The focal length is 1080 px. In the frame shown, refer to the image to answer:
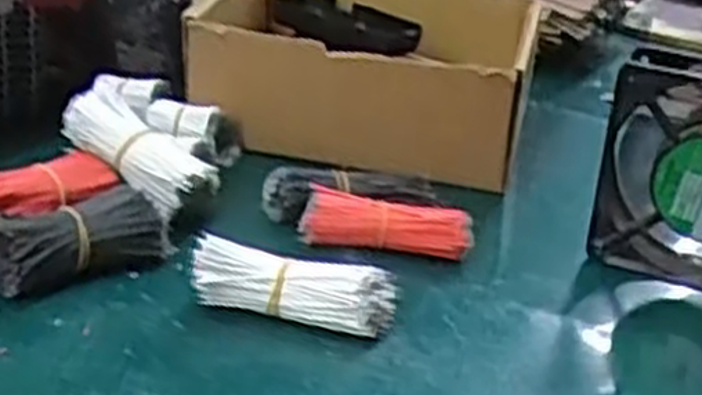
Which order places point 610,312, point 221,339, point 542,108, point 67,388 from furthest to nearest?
point 542,108
point 610,312
point 221,339
point 67,388

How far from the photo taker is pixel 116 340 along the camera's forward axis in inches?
20.27

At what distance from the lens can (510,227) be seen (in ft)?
2.15

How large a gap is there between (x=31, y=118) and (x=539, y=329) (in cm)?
42.1

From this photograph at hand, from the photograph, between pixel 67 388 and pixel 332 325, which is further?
pixel 332 325

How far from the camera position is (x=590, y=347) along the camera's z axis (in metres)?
0.55

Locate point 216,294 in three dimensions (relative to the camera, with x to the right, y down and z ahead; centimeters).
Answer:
(-6.7, 4.8, 53.6)

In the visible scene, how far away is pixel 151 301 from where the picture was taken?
0.55m

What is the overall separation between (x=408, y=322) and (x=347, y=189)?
12.0 centimetres

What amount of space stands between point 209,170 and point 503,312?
0.19 metres

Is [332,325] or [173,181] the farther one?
[173,181]

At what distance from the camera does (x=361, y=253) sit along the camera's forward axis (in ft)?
2.00

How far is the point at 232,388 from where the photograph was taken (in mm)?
487

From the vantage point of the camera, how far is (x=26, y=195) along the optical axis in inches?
23.32

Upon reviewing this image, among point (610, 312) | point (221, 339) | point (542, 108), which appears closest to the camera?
point (221, 339)

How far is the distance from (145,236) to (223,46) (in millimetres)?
187

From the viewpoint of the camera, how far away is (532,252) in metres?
0.62

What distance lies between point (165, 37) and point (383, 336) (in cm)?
33.6

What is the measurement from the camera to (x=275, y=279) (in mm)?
535

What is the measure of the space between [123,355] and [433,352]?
0.15 meters

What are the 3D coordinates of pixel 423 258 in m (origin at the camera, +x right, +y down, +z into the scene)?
(0.041, 0.035, 0.605)

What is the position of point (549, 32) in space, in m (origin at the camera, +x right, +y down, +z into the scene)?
(0.174, -0.144, 0.945)

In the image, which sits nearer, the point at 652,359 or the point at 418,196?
the point at 652,359
